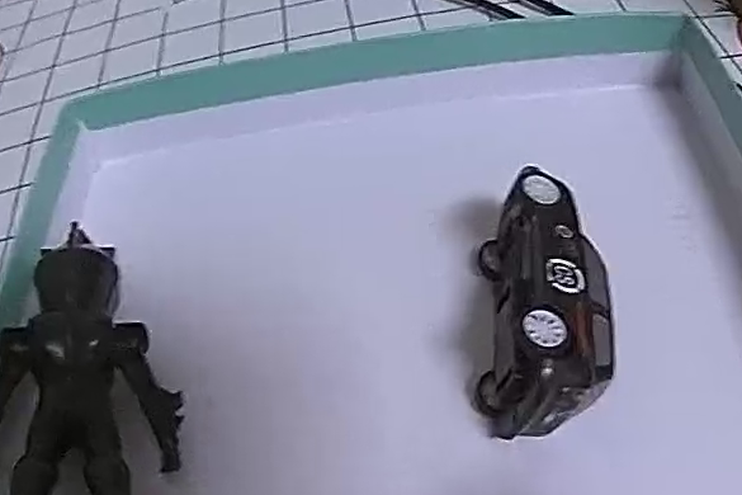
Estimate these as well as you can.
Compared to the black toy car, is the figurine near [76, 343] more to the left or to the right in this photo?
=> left
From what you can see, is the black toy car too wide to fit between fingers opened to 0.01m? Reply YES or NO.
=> YES
